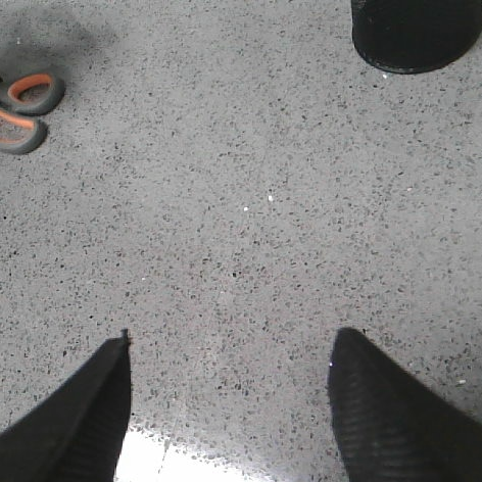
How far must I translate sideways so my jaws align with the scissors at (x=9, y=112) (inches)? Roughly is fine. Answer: 7 inches left.
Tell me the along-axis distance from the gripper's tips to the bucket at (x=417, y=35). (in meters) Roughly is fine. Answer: About 0.25 meters.
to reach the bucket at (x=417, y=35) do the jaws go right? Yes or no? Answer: Yes.
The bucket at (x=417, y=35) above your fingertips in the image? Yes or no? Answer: Yes.
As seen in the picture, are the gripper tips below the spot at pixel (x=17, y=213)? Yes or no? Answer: Yes.
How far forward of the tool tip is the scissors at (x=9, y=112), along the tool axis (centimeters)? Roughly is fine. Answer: About 33 centimeters.
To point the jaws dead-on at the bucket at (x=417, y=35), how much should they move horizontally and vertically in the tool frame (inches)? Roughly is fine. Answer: 5 inches right / 3 inches up.
